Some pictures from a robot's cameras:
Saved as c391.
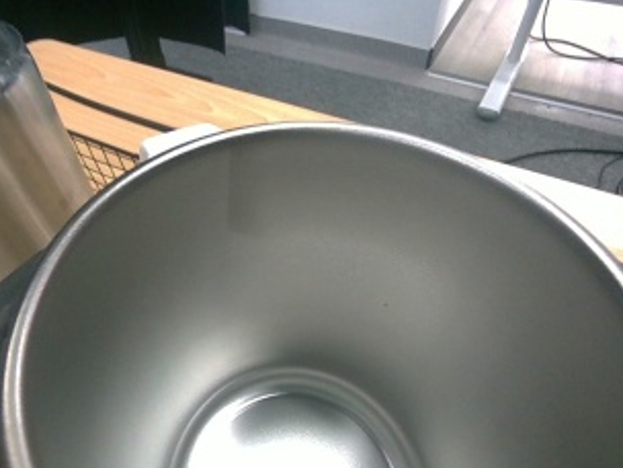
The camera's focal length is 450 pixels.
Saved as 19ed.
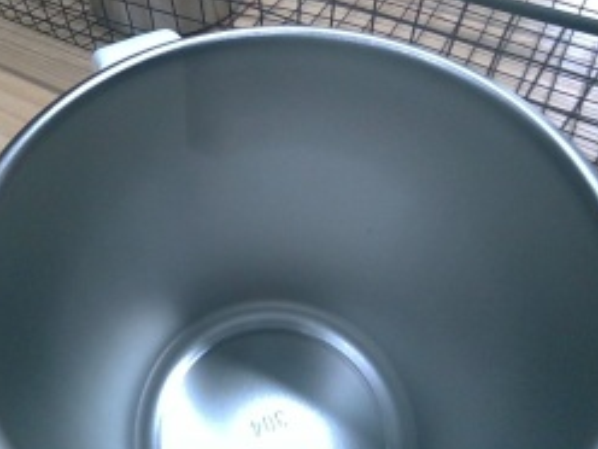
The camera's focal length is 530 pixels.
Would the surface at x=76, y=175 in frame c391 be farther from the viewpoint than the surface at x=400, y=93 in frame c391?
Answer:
nope
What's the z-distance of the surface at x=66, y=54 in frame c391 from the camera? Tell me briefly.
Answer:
0.50 metres.
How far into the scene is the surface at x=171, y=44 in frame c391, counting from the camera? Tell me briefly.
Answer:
Roughly 1.83 metres.
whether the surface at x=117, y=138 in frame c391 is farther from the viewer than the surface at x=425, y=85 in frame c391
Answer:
nope
